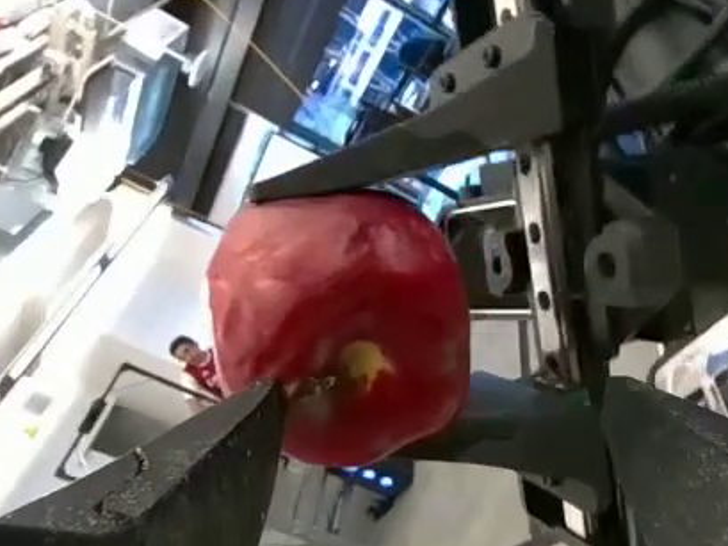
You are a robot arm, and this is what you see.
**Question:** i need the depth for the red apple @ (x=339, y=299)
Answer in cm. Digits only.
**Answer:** 11.7

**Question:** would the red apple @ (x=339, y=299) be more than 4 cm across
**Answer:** Yes

